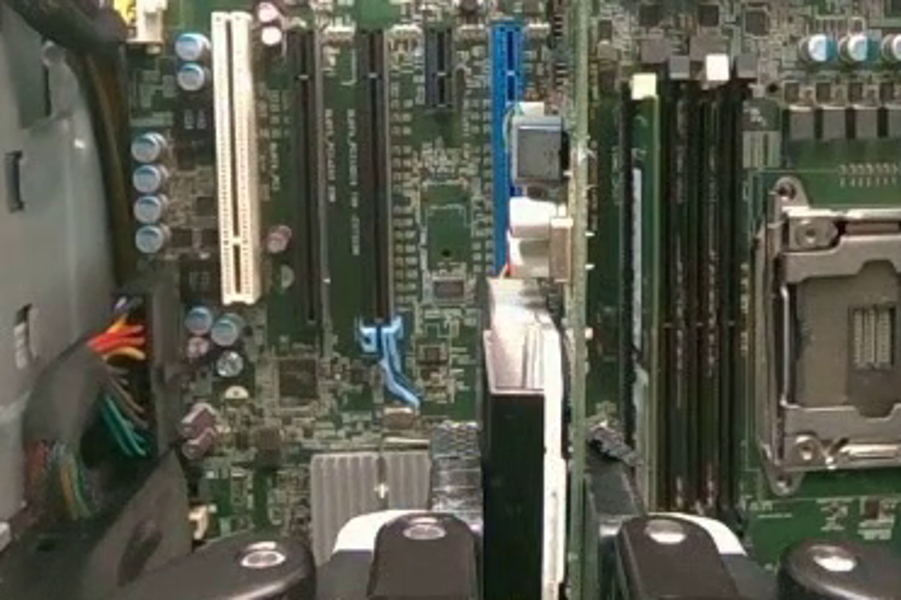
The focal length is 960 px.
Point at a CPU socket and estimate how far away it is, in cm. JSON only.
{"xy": [870, 295], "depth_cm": 30.2}
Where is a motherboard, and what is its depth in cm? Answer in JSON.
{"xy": [860, 76], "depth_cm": 29.8}
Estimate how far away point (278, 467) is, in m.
0.299
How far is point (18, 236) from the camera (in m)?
0.233
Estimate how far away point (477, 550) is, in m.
0.109
